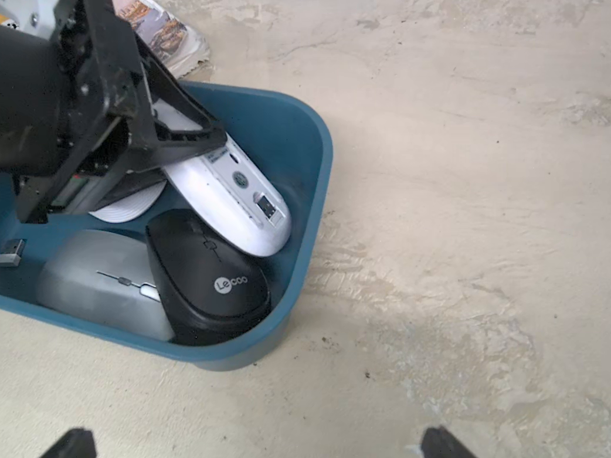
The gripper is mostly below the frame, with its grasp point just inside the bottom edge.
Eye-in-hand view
[request] Give me the side offset to the box at <302, 167>, measured from the fingertips. Tell me briefly.
[reply] About 2.9 centimetres to the right.
[request] Which way should the end effector shift to line up with the grey mouse at <97, 284>, left or right? Tell me briefly.
[reply] For the grey mouse at <97, 284>, it's left.
[request] Advance the TCP 50 centimetres along its approach direction: would it remain short of the box at <302, 167>?
[reply] Nope
[request] If the gripper moves 30 centimetres in the direction it points, is it still short of the grey mouse at <97, 284>, or not?
[reply] Nope
[request] How long is a straight line from the fingertips to the black mouse at <206, 278>? Tell me briefly.
[reply] About 13.4 centimetres straight-line.
[request] lateral delta fingertips to the white mouse at <235, 199>
Tell me briefly.
[reply] Estimate: 1.5 centimetres to the left.
